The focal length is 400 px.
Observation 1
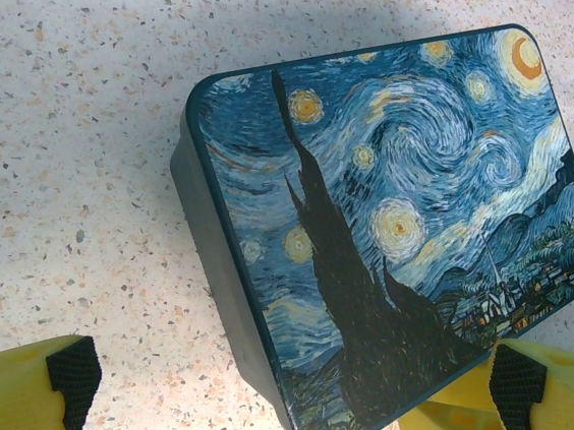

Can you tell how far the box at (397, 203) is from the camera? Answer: 14.5 cm
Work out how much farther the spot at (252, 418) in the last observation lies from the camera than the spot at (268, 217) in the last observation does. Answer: 6.3 cm
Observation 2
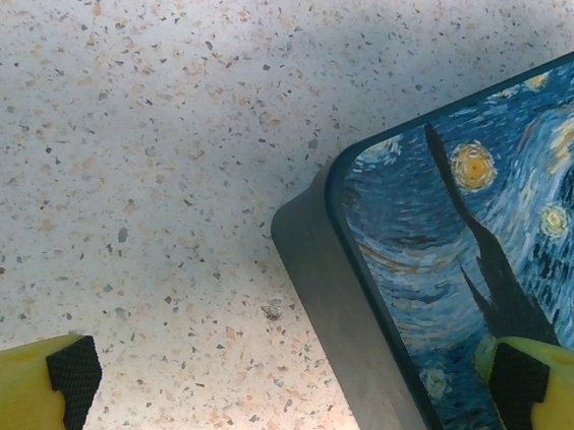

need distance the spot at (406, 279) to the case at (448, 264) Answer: 1.2 cm
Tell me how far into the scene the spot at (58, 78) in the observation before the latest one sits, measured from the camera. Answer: 17.6 cm
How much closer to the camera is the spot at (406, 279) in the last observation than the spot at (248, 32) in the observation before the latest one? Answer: 12.2 cm
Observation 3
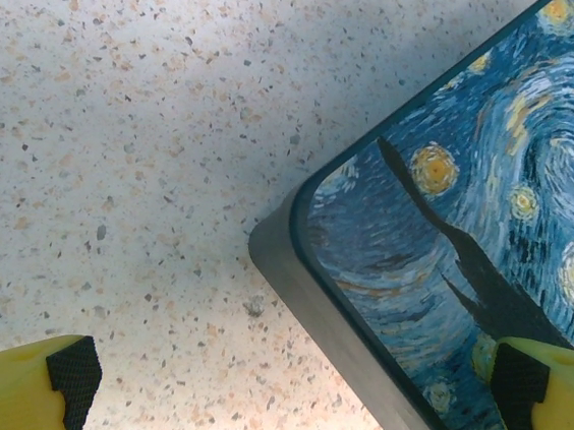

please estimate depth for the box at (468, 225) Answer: 9.8 cm
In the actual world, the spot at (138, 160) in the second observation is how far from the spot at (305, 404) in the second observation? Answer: 11.5 cm
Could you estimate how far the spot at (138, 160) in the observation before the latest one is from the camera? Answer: 15.2 cm
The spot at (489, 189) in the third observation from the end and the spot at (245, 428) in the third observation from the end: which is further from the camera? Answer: the spot at (245, 428) in the third observation from the end
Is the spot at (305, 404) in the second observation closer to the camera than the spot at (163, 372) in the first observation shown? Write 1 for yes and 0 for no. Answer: 1
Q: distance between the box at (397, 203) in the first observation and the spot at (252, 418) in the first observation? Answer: 12.5 cm
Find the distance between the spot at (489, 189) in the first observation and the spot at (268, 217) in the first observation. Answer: 9.7 cm
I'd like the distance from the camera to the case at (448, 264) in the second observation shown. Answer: 9.5 cm
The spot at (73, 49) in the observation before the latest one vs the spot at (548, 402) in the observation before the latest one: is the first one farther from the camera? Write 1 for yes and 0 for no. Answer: 1
